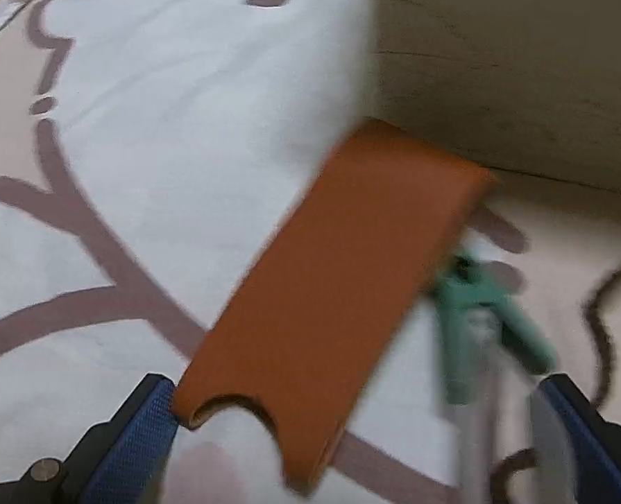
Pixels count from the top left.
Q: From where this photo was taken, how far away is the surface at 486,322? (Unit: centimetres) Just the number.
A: 11.0
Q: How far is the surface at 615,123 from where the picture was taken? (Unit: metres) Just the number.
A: 0.110
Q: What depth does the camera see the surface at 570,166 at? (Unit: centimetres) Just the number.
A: 13.3
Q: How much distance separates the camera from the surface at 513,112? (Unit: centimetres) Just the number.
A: 12.1
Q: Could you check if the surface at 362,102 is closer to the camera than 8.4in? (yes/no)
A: yes
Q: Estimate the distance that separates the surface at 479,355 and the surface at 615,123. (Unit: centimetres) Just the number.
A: 9.0
